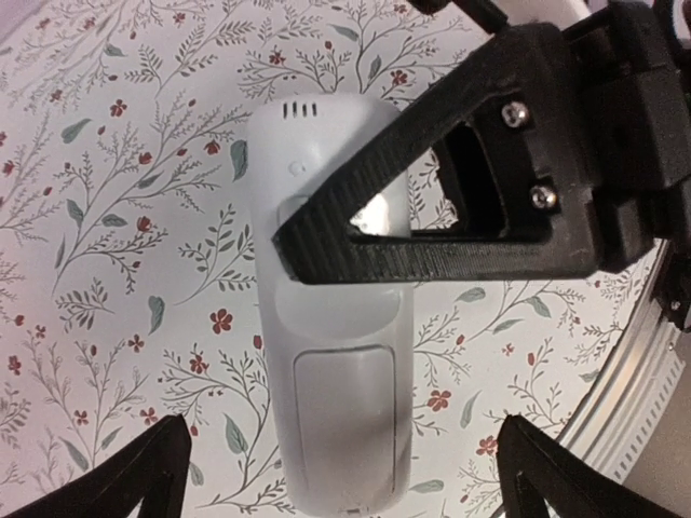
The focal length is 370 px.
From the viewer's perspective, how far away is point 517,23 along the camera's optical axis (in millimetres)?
93

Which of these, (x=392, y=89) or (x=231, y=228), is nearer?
(x=231, y=228)

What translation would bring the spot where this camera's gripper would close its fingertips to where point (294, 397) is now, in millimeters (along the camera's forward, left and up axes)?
(5, 14, 12)

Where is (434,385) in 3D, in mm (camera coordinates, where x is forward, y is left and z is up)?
(255, -68, -98)

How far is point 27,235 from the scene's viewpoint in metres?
0.230

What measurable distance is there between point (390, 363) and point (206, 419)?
0.637 feet

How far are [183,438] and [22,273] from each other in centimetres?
26.1

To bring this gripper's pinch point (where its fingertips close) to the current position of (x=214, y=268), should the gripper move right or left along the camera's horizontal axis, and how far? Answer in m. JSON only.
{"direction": "left", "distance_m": 0.091}

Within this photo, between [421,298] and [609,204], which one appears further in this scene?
[421,298]

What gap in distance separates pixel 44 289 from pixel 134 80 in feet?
0.628

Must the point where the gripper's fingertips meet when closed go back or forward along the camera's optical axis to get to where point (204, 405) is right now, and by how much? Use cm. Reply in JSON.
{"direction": "forward", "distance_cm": 14.1}

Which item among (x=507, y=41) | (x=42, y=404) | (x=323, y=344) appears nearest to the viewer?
(x=507, y=41)

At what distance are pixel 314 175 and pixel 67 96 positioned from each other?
320 mm

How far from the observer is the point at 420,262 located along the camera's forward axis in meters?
0.085

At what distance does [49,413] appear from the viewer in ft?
0.696

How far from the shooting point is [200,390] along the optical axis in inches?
9.23

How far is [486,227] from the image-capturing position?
0.370ft

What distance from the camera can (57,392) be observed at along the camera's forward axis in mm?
217

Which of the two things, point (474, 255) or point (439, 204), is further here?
point (439, 204)

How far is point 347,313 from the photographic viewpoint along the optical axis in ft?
0.307

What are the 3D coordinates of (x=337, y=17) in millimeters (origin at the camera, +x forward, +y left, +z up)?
(294, 5, 218)

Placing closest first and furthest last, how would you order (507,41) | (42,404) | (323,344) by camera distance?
(507,41), (323,344), (42,404)

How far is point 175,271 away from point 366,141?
204mm

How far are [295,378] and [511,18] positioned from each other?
128 mm

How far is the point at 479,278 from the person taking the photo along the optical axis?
0.279ft

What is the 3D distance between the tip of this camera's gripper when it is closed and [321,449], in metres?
0.010

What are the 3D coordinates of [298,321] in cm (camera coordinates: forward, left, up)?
(9.4, 1.1, -1.7)
